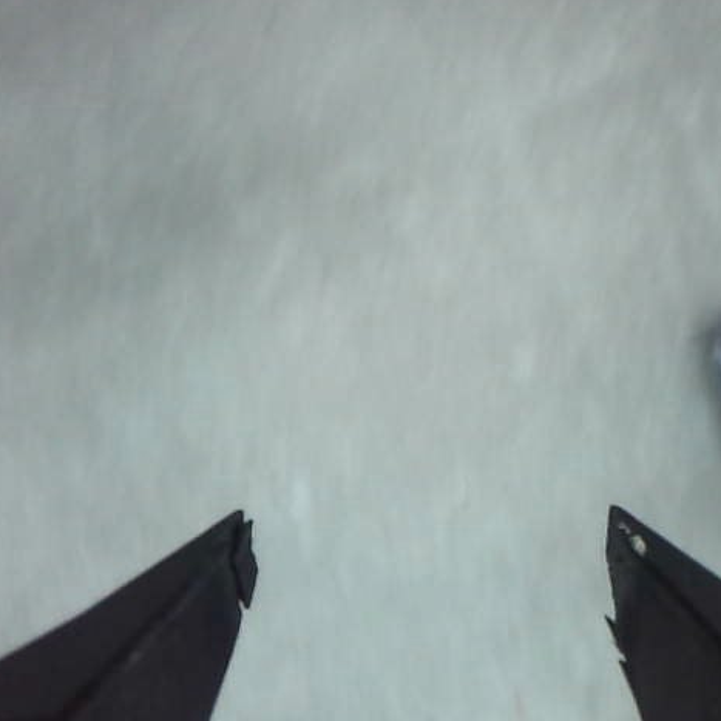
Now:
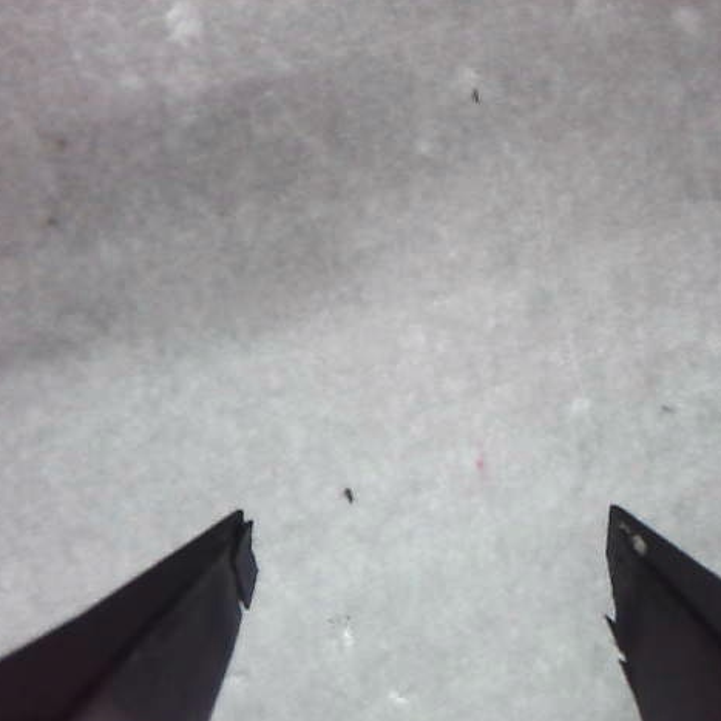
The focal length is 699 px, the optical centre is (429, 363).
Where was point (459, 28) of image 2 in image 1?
[446, 463]
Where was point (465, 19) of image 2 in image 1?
[449, 457]
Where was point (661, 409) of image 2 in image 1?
hidden
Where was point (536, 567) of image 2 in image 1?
out of view
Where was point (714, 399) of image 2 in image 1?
hidden
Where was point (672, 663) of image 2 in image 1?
on the gripper
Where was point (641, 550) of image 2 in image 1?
on the gripper
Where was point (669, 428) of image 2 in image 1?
hidden
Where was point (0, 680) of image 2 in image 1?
on the gripper
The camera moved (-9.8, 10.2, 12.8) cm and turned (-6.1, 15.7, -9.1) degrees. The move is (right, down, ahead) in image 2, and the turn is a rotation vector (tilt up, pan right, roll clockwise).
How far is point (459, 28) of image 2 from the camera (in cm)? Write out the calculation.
Match in image 1: (446, 463)
Lens distortion: small
With the camera's turn undone = (446, 463) rotated by (6.1, -15.7, 9.1) degrees = (241, 376)
Shift in y = 376 - 28 = 348 px
Pixels from centre = 376 - 363 = 13 px
Depth = (focal length * move down - pixels from centre * move ahead) / shift = (699 * 10.2 - 13 * 12.8) / 348 = (7129.8 - 166.4) / 348 = 6963.4 / 348 = 20.0 cm
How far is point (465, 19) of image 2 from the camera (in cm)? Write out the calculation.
Match in image 1: (449, 457)
Lens distortion: small
With the camera's turn undone = (449, 457) rotated by (6.1, -15.7, 9.1) degrees = (246, 370)
Shift in y = 370 - 19 = 351 px
Pixels from centre = 370 - 363 = 7 px
Depth = (focal length * move down - pixels from centre * move ahead) / shift = (699 * 10.2 - 7 * 12.8) / 351 = (7129.8 - 89.6) / 351 = 7040.2 / 351 = 20.1 cm
